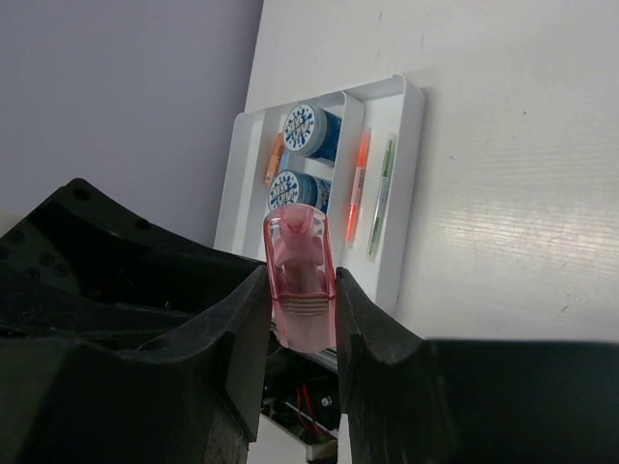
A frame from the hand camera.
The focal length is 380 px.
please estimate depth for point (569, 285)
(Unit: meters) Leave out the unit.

0.305

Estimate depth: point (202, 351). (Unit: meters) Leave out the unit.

0.068

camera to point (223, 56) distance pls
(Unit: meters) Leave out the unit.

0.719

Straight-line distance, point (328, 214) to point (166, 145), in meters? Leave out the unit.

0.368

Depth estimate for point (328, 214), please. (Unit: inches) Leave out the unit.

18.1

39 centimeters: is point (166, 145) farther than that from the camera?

Yes.

